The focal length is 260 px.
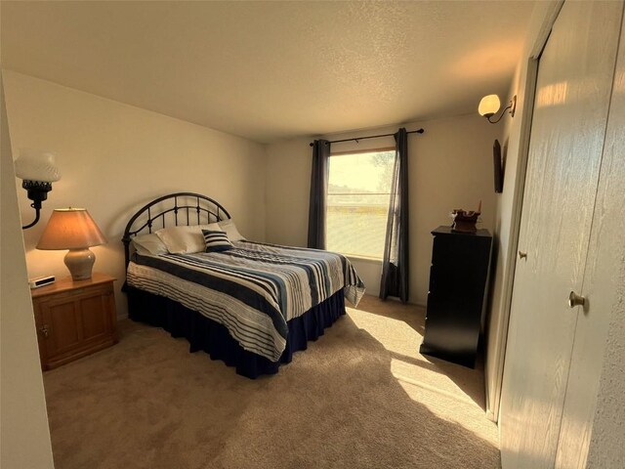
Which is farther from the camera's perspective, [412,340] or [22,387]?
[412,340]

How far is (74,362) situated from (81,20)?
2.42 metres

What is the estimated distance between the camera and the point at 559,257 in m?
0.74

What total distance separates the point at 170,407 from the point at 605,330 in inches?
81.6

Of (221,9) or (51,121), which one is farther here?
(51,121)

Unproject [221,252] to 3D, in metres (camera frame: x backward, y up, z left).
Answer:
(-3.09, -0.21, 1.07)

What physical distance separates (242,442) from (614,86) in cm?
195

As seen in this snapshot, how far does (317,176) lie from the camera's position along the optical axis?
155 inches

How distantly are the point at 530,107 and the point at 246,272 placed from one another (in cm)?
213

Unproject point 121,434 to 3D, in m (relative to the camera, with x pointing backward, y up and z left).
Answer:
(-1.47, -1.11, 1.06)

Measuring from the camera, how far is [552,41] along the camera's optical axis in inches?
42.0

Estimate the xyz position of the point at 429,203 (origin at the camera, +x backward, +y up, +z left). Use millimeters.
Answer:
(-3320, 388, -1471)

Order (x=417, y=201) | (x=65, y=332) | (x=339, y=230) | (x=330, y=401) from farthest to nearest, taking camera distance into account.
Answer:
(x=339, y=230) → (x=417, y=201) → (x=65, y=332) → (x=330, y=401)

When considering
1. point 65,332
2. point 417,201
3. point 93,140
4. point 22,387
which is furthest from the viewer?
point 417,201

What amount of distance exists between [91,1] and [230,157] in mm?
2661

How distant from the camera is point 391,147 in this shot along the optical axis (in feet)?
11.4

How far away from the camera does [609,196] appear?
1.60 ft

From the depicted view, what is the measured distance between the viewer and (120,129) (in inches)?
111

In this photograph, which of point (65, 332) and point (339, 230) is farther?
point (339, 230)

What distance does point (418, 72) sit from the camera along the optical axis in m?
2.12

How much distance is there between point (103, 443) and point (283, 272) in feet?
4.79

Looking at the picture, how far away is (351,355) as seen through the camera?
228 centimetres

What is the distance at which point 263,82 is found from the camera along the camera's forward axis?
230 cm
